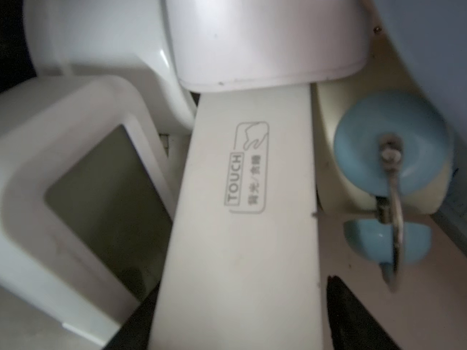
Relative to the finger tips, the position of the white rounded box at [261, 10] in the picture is higher.
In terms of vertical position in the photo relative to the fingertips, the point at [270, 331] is further down.
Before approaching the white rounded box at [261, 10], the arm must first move 0.002 m right and 0.090 m up.
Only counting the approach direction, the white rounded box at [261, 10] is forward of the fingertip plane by 0.007 m.
